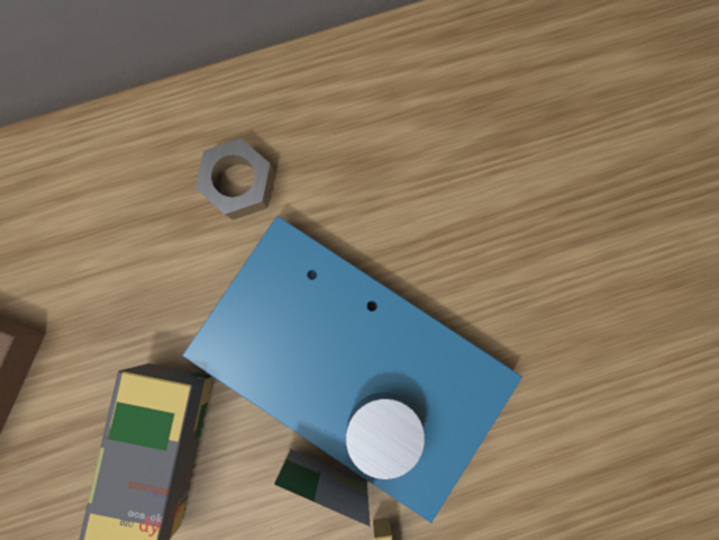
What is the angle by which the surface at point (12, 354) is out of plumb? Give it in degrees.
1 degree
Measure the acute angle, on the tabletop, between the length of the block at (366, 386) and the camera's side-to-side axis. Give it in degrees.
33 degrees
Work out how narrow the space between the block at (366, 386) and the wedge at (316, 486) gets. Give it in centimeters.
0.6 centimetres
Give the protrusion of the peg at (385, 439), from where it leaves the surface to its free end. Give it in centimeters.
2.4 centimetres
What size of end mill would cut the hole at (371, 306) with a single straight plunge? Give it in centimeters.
0.6 centimetres
